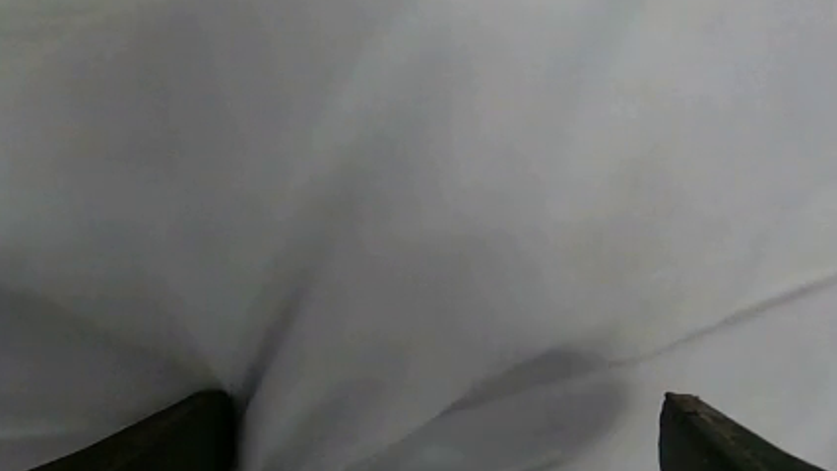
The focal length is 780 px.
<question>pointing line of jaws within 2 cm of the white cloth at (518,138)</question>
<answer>No.</answer>
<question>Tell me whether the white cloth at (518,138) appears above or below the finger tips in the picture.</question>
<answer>In the picture, the white cloth at (518,138) is above the finger tips.</answer>
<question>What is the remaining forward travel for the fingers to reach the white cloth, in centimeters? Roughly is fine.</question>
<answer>4 cm from the fingertips.</answer>
